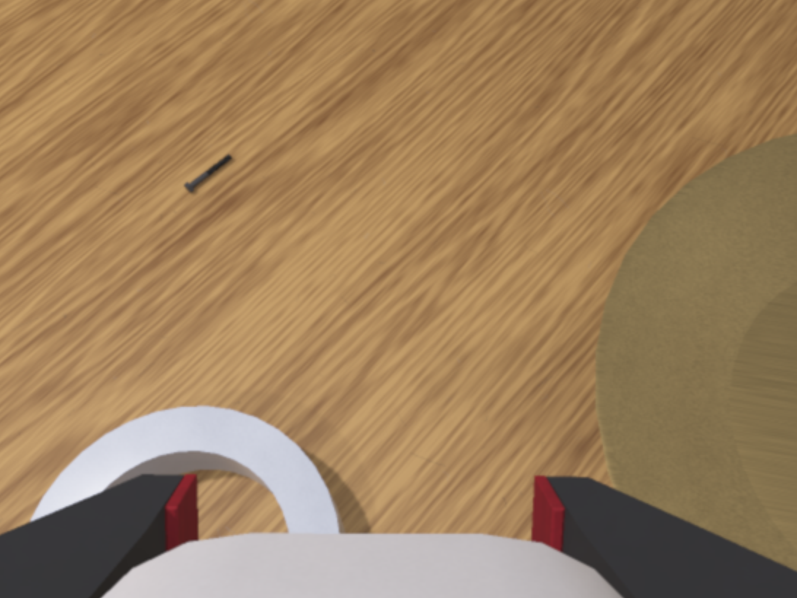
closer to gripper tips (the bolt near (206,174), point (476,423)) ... point (476,423)
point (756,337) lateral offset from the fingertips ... 6.0 inches right
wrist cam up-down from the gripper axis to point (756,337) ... 0.2 inches up
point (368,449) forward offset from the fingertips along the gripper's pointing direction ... 5.2 inches
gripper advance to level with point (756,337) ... 5.6 inches
